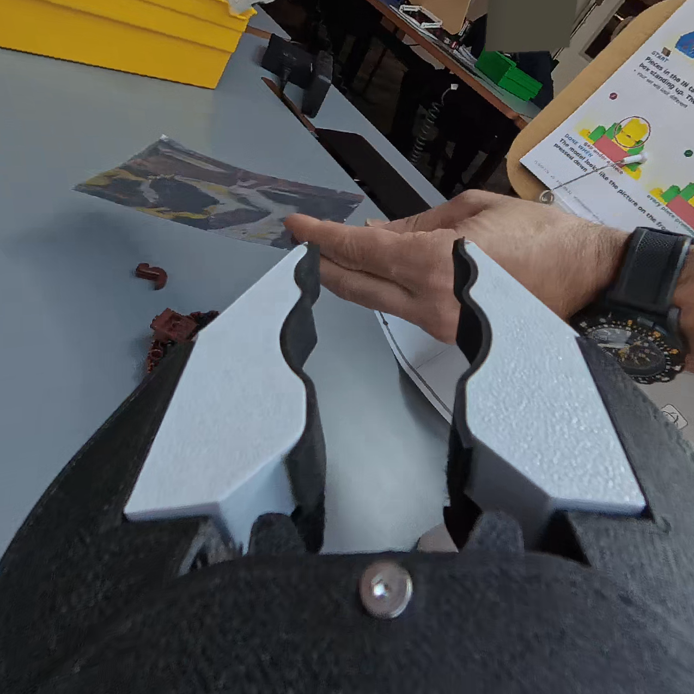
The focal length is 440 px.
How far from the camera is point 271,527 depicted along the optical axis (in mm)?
65

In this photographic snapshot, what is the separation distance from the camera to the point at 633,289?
0.19m

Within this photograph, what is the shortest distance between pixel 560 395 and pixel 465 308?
1.27 inches

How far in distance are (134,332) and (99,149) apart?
0.18 metres

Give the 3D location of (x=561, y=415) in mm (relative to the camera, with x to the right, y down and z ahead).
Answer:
(37, 11, 75)

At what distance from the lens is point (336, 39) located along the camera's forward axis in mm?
2153

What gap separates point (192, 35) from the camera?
428 millimetres

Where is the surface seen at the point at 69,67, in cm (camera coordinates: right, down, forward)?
(-25.2, -25.9, 39.7)

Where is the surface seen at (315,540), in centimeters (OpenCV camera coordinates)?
(-1.4, 9.6, 24.7)

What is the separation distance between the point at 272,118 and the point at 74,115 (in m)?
0.23

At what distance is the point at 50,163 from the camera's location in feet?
1.05

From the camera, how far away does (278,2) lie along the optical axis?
316.1cm

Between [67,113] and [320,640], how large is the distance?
44.1cm

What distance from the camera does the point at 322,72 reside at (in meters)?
0.55

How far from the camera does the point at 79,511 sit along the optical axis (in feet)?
0.23

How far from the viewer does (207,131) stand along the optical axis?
1.446ft

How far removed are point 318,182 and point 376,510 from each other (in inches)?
13.95
